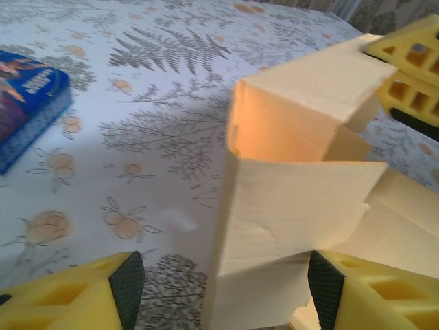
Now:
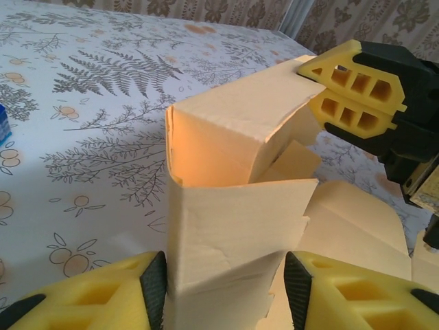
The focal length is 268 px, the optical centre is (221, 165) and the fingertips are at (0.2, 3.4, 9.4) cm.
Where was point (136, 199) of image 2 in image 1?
[183, 173]
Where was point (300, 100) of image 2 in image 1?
[373, 80]
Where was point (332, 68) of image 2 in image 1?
[407, 47]
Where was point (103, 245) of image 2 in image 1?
[151, 212]
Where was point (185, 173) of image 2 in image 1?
[245, 147]
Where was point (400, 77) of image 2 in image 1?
out of view
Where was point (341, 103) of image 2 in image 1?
[413, 87]
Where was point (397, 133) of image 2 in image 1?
out of view
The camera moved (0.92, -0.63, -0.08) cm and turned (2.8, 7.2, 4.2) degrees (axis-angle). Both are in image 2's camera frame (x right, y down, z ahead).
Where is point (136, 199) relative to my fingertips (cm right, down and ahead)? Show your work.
In image 1: (183, 173)
Lens distortion: small
Corrected for the turn = (183, 173) rotated by (-2.8, -7.2, -4.2) degrees = (149, 191)
Disparity in x = 149 - 136 = 13 px
Pixels from centre = 149 - 221 = -72 px
Depth = (focal length * move right - pixels from centre * move ahead) / disparity = (268 * 0.92 - (-72) * (-0.08)) / 13 = (246.56 - 5.76) / 13 = 240.8 / 13 = 18.5 cm
Right of the camera = (x - centre x) * depth / focal length = (136 - 221) * 18.5 / 268 = -5.9 cm
Down from the camera = (y - centre y) * depth / focal length = (199 - 165) * 18.5 / 268 = 2.3 cm
From the fingertips = (right, down, depth) - fingertips = (-5.9, 2.3, 18.5) - (0.2, 3.4, 9.4) = (-6.1, -1.1, 9.1) cm
Would closing now pinch that exact spot? no
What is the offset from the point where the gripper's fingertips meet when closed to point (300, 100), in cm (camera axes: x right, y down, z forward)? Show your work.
In image 1: (373, 80)
Lens distortion: too large to triangulate
Depth by eye ≈ 13.0 cm
Right of the camera = (x - centre x) * depth / focal length = (300 - 221) * 13.0 / 268 = 3.8 cm
Down from the camera = (y - centre y) * depth / focal length = (100 - 165) * 13.0 / 268 = -3.2 cm
From the fingertips = (right, down, depth) - fingertips = (3.8, -3.2, 13.0) - (0.2, 3.4, 9.4) = (3.6, -6.6, 3.6) cm
Would closing now pinch that exact spot? no
